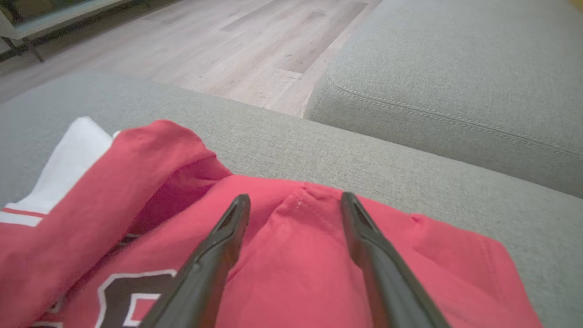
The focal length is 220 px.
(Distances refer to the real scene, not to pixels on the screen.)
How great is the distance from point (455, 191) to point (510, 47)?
1.192ft

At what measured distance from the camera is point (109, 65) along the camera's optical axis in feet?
3.778

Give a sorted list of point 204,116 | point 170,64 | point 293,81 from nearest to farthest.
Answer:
point 204,116, point 293,81, point 170,64

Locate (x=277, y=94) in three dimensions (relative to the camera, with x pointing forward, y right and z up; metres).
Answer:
(0.932, -0.063, 0.366)

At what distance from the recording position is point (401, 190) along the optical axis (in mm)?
173

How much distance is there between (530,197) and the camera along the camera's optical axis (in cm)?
17.8

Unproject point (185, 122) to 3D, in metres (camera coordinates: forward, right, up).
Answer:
(0.234, -0.112, 0.063)

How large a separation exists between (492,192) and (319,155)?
145 millimetres

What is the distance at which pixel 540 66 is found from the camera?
31.4 centimetres

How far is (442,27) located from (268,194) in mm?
493

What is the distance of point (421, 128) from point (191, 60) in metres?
1.214

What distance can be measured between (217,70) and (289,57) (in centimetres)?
36.2

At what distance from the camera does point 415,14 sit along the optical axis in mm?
453

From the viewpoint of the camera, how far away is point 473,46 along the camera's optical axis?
35.0 cm

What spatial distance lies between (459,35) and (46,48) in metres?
2.210

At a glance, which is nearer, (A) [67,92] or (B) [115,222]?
(B) [115,222]

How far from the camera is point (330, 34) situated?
129.4 centimetres

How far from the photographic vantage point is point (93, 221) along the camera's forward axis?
105 millimetres

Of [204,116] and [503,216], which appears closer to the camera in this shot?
[503,216]

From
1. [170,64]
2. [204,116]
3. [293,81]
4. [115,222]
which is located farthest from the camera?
[170,64]

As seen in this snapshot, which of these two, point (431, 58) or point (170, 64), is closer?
point (431, 58)

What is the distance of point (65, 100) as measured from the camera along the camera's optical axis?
0.280 metres

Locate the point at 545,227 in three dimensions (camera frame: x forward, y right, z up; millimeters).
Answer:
(153, 183, -32)
